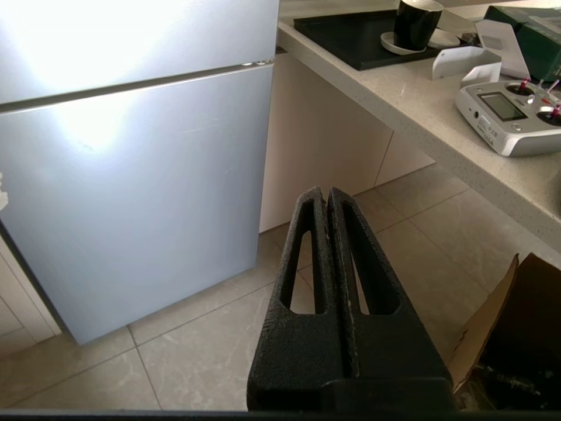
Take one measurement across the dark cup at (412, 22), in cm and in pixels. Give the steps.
True size ≈ 8.2 cm
Endpoints: (396, 19), (435, 28)
Size in pixels = sqrt((435 - 396)^2 + (28 - 19)^2) = 40 px
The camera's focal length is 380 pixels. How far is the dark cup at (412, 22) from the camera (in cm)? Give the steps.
Distance from the camera = focal length * true size / size in pixels = 380 * 8.2 / 40 = 77.9 cm
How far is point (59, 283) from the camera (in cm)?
91.9
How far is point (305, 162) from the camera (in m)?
1.307
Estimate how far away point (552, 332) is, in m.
1.159
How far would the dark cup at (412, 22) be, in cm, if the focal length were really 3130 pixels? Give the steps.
Distance from the camera = focal length * true size / size in pixels = 3130 * 8.2 / 40 = 641.6 cm
